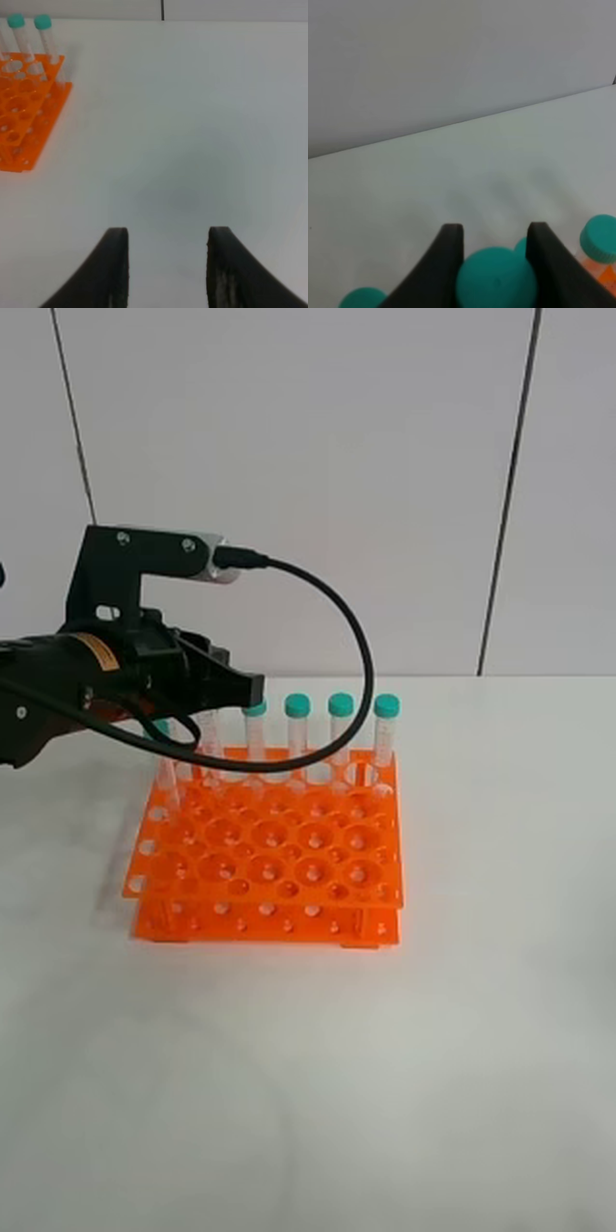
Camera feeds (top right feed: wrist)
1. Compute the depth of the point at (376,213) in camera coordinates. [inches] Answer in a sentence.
The camera is separated from the point at (376,213) by 12.7 inches.
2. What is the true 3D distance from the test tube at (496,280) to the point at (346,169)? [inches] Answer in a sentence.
Measured point to point, the test tube at (496,280) and the point at (346,169) are 11.0 inches apart.
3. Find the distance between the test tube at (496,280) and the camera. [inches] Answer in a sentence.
The distance between the camera and the test tube at (496,280) comes out to 3.8 inches.
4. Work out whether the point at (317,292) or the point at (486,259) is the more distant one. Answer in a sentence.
Of the point at (317,292) and the point at (486,259), the more remote from the camera is the point at (317,292).
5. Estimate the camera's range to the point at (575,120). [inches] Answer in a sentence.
The z-distance from the camera to the point at (575,120) is 15.8 inches.
